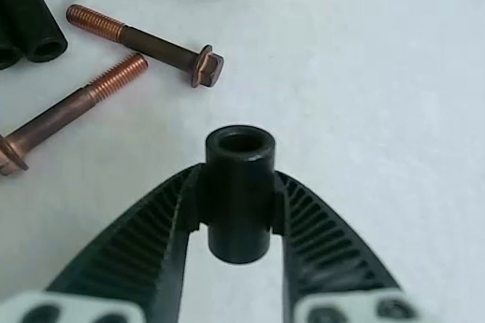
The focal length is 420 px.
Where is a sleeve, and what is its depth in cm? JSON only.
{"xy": [239, 176], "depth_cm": 11.8}
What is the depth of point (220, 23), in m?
0.21
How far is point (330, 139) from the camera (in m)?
0.20
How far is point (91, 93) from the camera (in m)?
0.18
